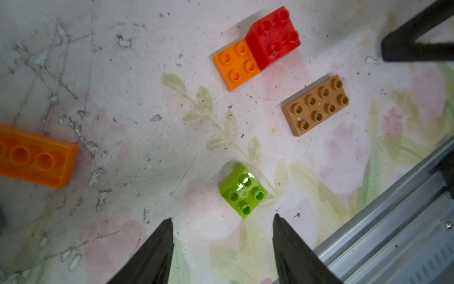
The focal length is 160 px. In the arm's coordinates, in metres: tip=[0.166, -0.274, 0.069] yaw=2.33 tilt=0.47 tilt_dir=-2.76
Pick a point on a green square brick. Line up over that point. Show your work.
Green square brick: pixel (243, 190)
Going straight down, the gripper lands at: (212, 191)
Error right in the image ~ 0.025 m
Error up in the image ~ 0.007 m
Image right, in the arm's axes = (cos(yaw), sin(yaw)) = (cos(2.33), sin(2.33)) = (-0.688, 0.725)
Image up, in the arm's axes = (-sin(yaw), cos(yaw)) = (-0.725, -0.688)
Move = error right * image right + error up * image up = 0.025 * (-0.688, 0.725) + 0.007 * (-0.725, -0.688) = (-0.022, 0.013) m
Target = tip + move = (0.166, -0.274) + (-0.022, 0.013) = (0.144, -0.261) m
Distance to move = sqrt((-0.022)**2 + 0.013**2) = 0.026 m
Lined up to begin with (within 0.02 m)? 0.026 >= 0.02, so no
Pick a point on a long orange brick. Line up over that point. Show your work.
Long orange brick: pixel (37, 157)
Going straight down, the gripper lands at: (212, 191)
Error right in the image ~ -0.132 m
Error up in the image ~ 0.037 m
Image right, in the arm's axes = (cos(yaw), sin(yaw)) = (cos(2.33), sin(2.33)) = (-0.688, 0.725)
Image up, in the arm's axes = (-sin(yaw), cos(yaw)) = (-0.725, -0.688)
Move = error right * image right + error up * image up = -0.132 * (-0.688, 0.725) + 0.037 * (-0.725, -0.688) = (0.064, -0.121) m
Target = tip + move = (0.166, -0.274) + (0.064, -0.121) = (0.230, -0.395) m
Distance to move = sqrt(0.064**2 + (-0.121)**2) = 0.137 m
Lined up to begin with (within 0.02 m)? 0.137 >= 0.02, so no
